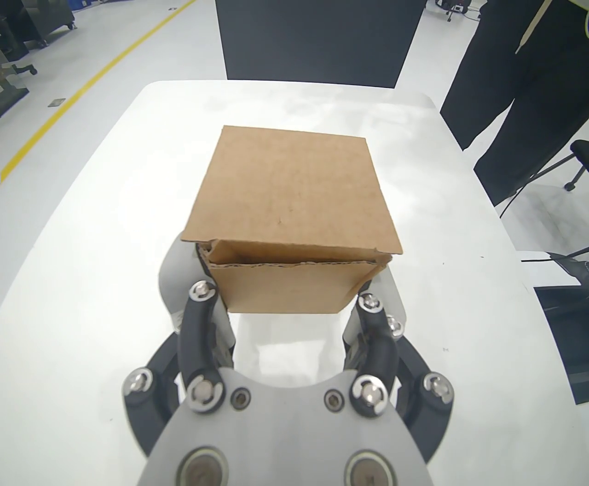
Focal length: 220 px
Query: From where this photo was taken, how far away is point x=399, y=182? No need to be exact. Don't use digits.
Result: Three hundred nine millimetres.
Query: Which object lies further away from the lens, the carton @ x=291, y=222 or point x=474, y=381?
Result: Point x=474, y=381.
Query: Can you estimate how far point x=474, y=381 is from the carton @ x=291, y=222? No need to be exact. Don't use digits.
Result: Two hundred thirty-five millimetres.
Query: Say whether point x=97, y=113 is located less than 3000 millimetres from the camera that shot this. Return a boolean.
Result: True
